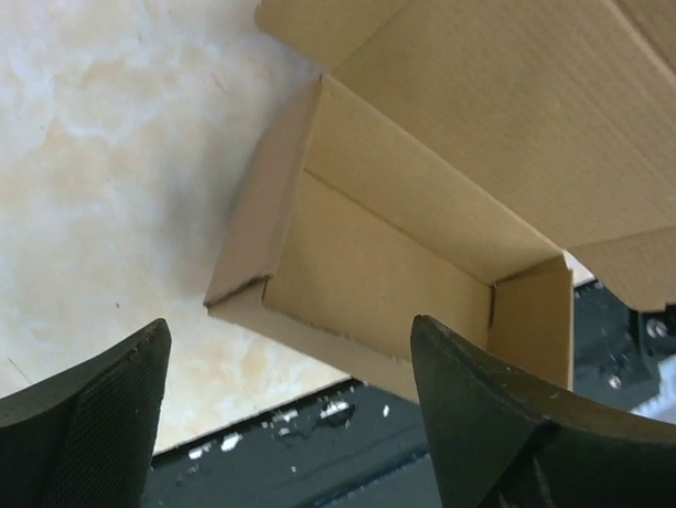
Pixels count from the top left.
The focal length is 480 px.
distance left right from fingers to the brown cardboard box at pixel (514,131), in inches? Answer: 3.6 in to the right
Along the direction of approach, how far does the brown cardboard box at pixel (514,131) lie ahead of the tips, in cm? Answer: 8.8 cm
